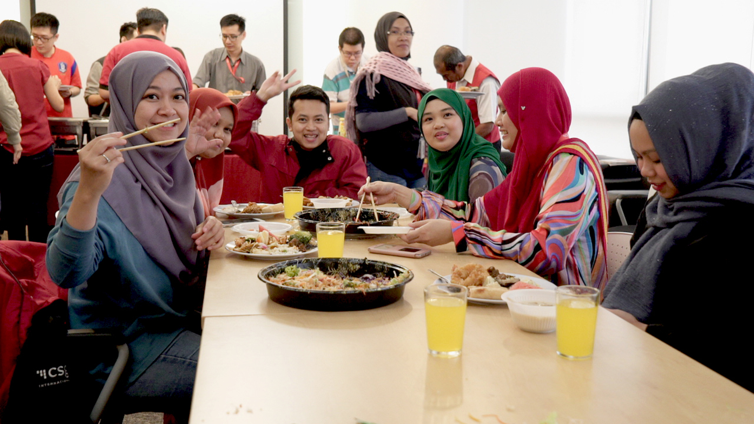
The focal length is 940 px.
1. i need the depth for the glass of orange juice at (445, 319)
Roughly 1.49 meters.
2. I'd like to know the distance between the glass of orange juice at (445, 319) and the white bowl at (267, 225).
Roughly 0.95 meters.
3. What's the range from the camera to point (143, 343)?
Roughly 1.89 meters.
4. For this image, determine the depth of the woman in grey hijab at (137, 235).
Roughly 1.98 meters.
